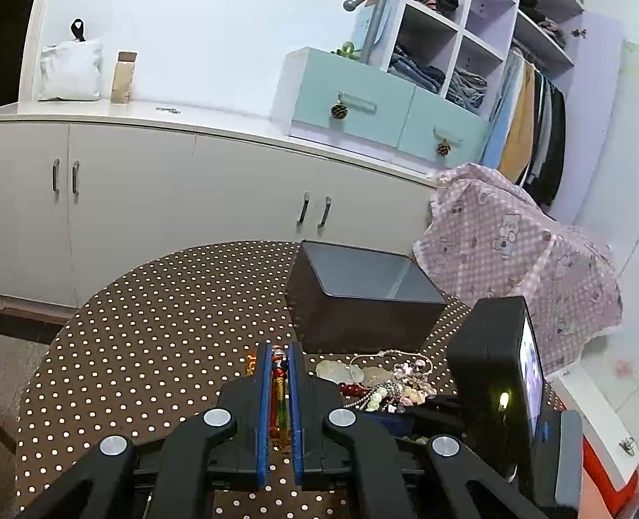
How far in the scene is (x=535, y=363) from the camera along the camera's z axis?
13.2 cm

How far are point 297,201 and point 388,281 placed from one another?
0.695 meters

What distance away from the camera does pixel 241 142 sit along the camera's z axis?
845 mm

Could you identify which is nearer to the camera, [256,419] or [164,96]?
[256,419]

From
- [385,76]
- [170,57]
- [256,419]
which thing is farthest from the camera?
[170,57]

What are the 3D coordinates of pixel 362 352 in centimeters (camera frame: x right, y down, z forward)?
(4.3, 9.0, 31.9)

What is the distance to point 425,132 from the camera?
1.062 m

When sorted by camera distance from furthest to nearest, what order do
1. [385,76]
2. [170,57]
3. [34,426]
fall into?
[170,57], [385,76], [34,426]

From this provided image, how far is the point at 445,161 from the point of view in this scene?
44.66 inches

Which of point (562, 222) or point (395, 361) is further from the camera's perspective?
point (562, 222)

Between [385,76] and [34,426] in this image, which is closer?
[34,426]

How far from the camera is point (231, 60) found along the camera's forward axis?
108.7cm

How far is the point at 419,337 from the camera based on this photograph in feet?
1.099

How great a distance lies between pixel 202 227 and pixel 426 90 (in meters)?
0.853

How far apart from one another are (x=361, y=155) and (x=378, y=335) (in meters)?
0.826

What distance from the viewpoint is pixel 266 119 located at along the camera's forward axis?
1240 millimetres

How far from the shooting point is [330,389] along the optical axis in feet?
0.296

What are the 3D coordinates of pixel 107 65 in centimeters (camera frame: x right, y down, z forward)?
(-78.9, -77.0, 94.0)

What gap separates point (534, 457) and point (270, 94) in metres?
1.350

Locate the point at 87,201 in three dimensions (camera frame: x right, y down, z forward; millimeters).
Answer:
(-661, -177, 787)

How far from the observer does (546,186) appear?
119.5 centimetres

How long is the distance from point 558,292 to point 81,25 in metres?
1.882

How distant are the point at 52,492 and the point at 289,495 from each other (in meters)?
0.174
